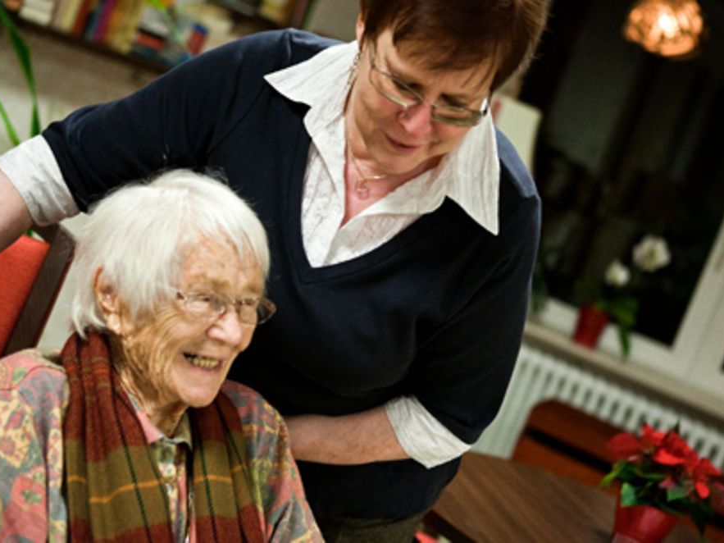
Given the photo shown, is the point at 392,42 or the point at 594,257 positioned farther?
the point at 594,257

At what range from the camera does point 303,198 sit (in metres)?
1.50

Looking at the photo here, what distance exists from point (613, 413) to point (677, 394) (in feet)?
1.05

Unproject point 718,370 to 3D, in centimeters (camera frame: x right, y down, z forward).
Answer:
(183, 51, 477)

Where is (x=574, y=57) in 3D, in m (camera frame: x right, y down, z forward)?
(1.15, -1.16, 5.02)

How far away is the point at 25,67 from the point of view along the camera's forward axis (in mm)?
2207

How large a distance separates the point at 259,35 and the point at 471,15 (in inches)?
17.8

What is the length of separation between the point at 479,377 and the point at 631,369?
3.35 m

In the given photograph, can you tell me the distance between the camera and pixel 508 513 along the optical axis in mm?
2418

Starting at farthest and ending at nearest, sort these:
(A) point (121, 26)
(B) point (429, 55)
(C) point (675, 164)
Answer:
(C) point (675, 164), (A) point (121, 26), (B) point (429, 55)

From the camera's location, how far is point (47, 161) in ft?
4.67

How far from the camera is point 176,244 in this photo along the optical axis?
1.28 meters

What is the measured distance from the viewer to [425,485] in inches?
67.4

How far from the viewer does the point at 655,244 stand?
4.76 meters

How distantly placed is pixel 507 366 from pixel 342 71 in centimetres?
57

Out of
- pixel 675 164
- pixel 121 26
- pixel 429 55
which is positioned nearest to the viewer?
pixel 429 55

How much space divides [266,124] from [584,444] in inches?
126

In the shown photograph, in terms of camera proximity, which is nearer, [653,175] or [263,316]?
[263,316]

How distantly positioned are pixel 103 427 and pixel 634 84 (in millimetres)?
4239

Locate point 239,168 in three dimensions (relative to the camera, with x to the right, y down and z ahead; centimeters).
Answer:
(-20, -17, 148)

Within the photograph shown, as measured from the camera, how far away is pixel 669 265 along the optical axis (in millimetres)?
4873

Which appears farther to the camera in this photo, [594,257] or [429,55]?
[594,257]

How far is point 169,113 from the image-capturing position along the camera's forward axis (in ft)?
4.84
